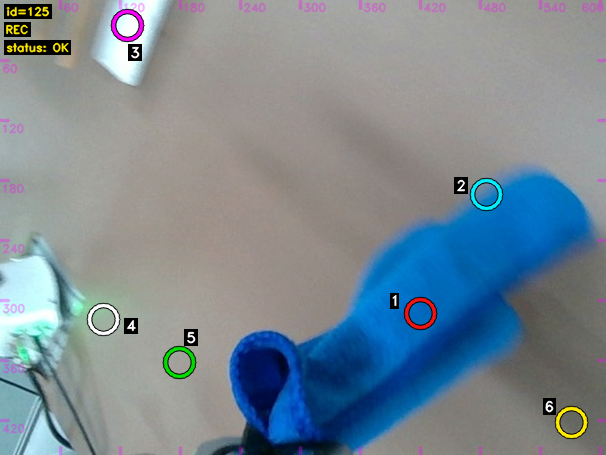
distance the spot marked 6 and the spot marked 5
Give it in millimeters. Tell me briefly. Around 538 mm.
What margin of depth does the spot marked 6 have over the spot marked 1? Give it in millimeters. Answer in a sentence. The spot marked 6 is 275 mm farther back.
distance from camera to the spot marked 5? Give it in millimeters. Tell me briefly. Looks like 775 mm.
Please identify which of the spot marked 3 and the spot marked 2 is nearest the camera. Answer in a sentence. The closer one is the spot marked 2.
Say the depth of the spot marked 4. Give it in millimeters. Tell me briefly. Estimated at 890 mm.
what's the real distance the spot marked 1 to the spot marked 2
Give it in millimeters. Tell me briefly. Just about 142 mm.
